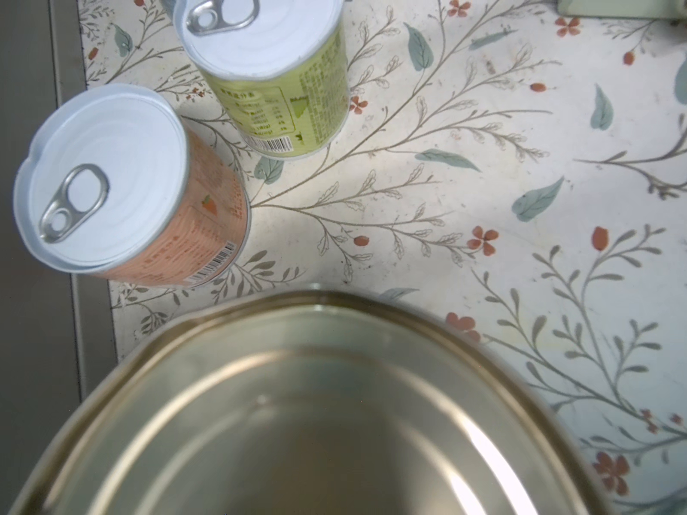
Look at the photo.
How far does the spot at pixel x=250, y=168 lie from the point of view of this shot?

17.2 centimetres from the camera.

So how far away from us is the spot at pixel x=73, y=79 in this picture?

Approximately 18.7 centimetres.

Which one is farther, camera-wise: the spot at pixel x=163, y=128 or the spot at pixel x=645, y=477?

The spot at pixel x=645, y=477 is more distant.

